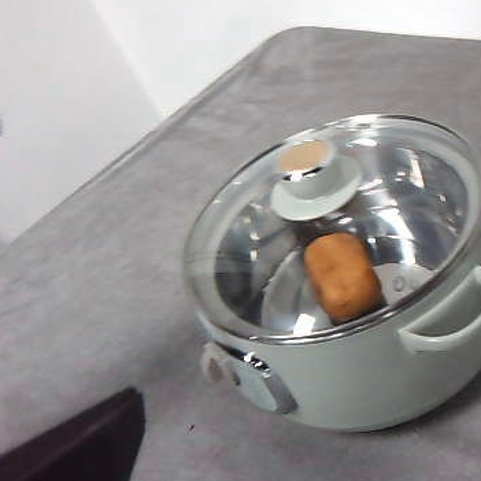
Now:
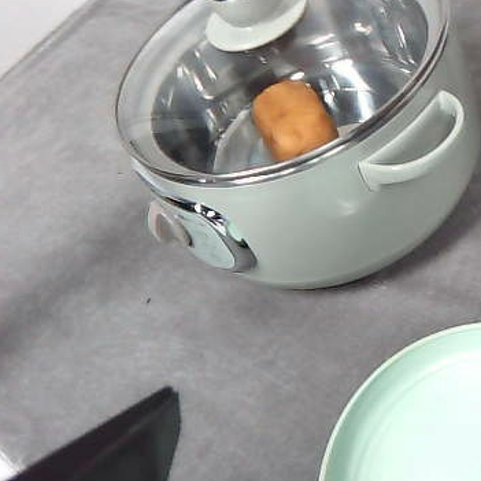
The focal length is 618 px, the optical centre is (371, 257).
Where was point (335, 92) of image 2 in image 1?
[379, 238]
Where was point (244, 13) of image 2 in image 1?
[307, 188]
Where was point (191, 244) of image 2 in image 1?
[238, 384]
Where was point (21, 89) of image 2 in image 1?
[94, 204]
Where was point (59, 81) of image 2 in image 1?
[129, 199]
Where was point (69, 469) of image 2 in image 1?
on the gripper
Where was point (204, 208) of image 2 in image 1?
[254, 359]
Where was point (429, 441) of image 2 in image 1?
out of view
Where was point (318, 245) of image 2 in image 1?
[356, 398]
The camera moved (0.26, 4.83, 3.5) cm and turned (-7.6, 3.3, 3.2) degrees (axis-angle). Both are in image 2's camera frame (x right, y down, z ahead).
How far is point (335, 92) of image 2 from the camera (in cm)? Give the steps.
In image 1: (379, 238)
Lens distortion: small
With the camera's turn undone = (379, 238) rotated by (7.6, -3.3, -3.2) degrees = (340, 156)
Parallax in y = 156 - 92 = 64 px
Pixels from centre = 156 - 257 = -101 px
Depth = (focal length * move down - pixels from centre * move ahead) / parallax = (618 * 4.83 - (-101) * 3.5) / 64 = (2984.94 - (-353.5)) / 64 = 3338.44 / 64 = 52.2 cm
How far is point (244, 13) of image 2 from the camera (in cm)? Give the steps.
In image 1: (307, 188)
Lens distortion: small
With the camera's turn undone = (307, 188) rotated by (7.6, -3.3, -3.2) degrees = (263, 107)
Parallax in y = 107 - 13 = 94 px
Pixels from centre = 107 - 257 = -150 px
Depth = (focal length * move down - pixels from centre * move ahead) / parallax = (618 * 4.83 - (-150) * 3.5) / 94 = (2984.94 - (-525)) / 94 = 3509.94 / 94 = 37.3 cm
